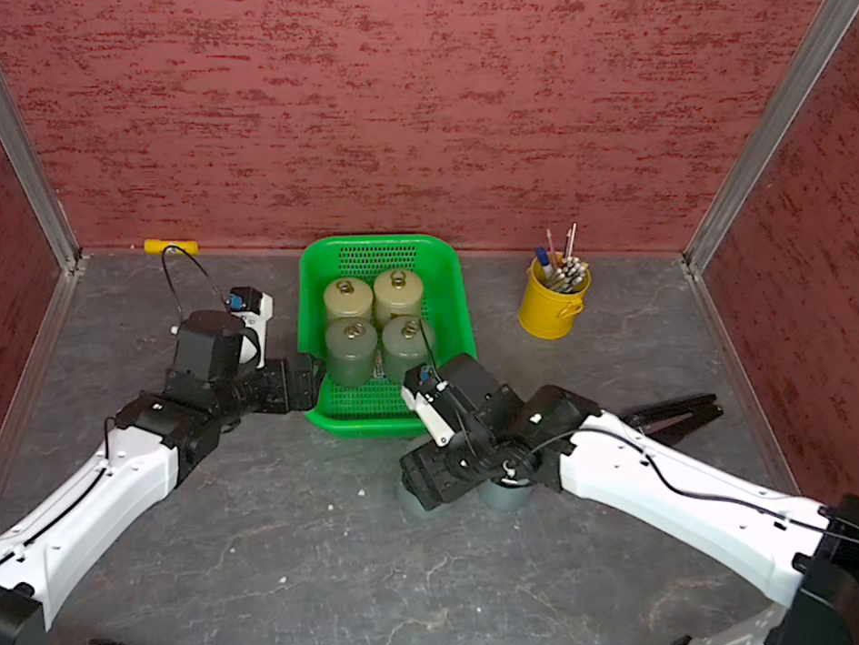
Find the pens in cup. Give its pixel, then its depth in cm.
(565, 273), 97.6 cm
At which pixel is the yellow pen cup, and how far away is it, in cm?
(544, 311), 106.1 cm
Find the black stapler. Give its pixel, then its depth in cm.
(689, 412), 99.8 cm
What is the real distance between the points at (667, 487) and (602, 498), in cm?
6.3
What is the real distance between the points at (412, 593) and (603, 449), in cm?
42.5
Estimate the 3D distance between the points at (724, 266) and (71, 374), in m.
1.158
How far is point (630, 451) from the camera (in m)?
0.527
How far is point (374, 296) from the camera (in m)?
1.063
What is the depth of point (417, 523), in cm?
91.0
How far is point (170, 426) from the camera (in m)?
0.600
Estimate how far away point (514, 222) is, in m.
1.220
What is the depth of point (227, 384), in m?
0.704
